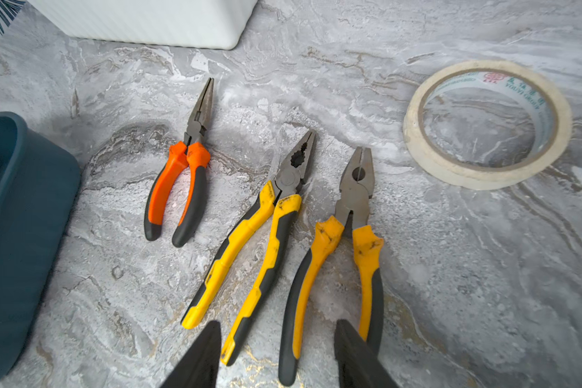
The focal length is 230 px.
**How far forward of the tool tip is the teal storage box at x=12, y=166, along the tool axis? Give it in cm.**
12.1 cm

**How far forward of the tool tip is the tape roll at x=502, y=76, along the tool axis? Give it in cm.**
14.1 cm

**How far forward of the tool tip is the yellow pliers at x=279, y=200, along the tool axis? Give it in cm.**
10.3 cm

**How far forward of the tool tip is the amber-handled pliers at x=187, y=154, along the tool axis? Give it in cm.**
14.6 cm

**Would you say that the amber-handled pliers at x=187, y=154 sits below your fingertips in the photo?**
no

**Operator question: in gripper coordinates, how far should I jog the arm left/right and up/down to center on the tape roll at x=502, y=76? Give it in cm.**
right: 17.3 cm and up: 8.9 cm

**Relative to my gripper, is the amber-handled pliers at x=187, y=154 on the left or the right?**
left

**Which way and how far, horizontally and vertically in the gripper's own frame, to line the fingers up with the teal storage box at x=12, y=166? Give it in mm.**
left: 225 mm and up: 27 mm

